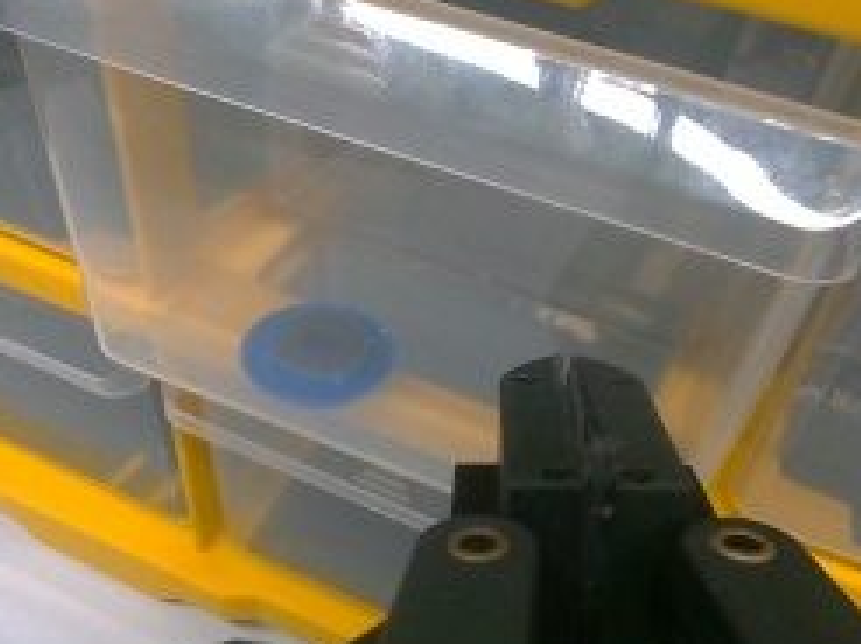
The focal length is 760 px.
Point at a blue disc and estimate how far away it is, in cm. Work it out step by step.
Location: (316, 348)
Edge pixels: (318, 306), (318, 407)
Size in pixels = 407 − 306 = 101 px
True size ≈ 2.1 cm
Distance = focal length × true size ÷ size in pixels = 760 × 2.1 ÷ 101 = 15.8 cm
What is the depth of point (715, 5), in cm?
9.1
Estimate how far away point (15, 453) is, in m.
0.242
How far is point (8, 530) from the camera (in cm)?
25.0
